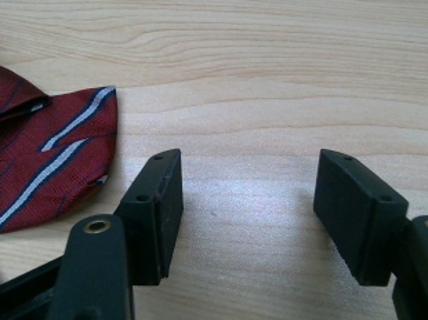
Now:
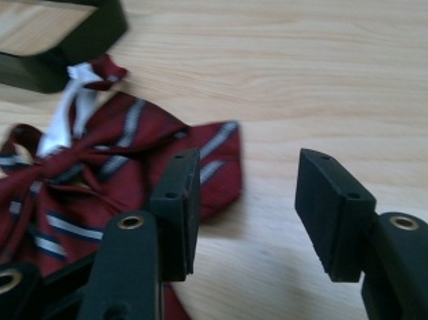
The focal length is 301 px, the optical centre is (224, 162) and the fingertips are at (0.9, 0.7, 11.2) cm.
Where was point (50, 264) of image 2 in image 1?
out of view
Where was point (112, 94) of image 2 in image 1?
out of view
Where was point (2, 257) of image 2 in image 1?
out of view
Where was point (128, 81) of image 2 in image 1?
out of view
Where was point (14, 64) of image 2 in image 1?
out of view
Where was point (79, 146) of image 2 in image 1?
out of view
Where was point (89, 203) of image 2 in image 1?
out of view
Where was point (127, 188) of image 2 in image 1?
out of view
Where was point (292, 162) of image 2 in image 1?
[180, 134]
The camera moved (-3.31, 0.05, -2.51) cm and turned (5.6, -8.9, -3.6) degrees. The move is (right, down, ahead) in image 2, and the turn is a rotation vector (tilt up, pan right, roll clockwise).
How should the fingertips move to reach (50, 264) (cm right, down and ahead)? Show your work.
In image 1: out of view, so can't triangulate
Depth by eye ~ 12.0 cm
Right of the camera = (x - centre x) * depth / focal length = (50 - 224) * 12.0 / 301 = -6.9 cm
Down from the camera = (y - centre y) * depth / focal length = (264 - 162) * 12.0 / 301 = 4.1 cm
Offset = (right, down, depth) - fingertips = (-6.9, 4.1, 12.0) - (0.9, 0.7, 11.2) = (-7.8, 3.4, 0.8) cm
Between the fingers? no
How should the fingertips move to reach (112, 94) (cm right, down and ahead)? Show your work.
In image 1: out of view, so can't triangulate
Depth by eye ~ 18.0 cm
Right of the camera = (x - centre x) * depth / focal length = (112 - 224) * 18.0 / 301 = -6.7 cm
Down from the camera = (y - centre y) * depth / focal length = (94 - 162) * 18.0 / 301 = -4.1 cm
Offset = (right, down, depth) - fingertips = (-6.7, -4.1, 18.0) - (0.9, 0.7, 11.2) = (-7.6, -4.8, 6.8) cm
Between the fingers? no
